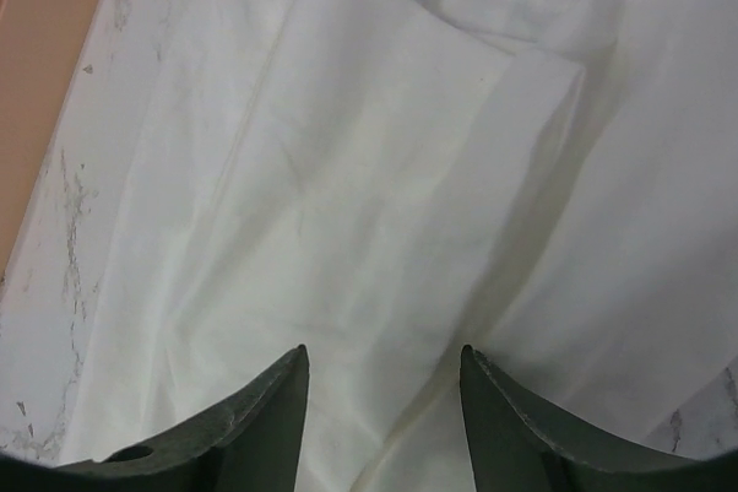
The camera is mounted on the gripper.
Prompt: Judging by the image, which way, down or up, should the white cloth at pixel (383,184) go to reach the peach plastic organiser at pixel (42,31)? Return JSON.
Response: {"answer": "up"}

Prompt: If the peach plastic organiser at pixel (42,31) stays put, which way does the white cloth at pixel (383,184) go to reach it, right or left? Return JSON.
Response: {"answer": "left"}

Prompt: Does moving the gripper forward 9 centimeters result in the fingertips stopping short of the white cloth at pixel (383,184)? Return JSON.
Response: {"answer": false}

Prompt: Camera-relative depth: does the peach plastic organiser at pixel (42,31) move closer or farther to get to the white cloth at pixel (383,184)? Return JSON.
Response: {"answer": "closer"}

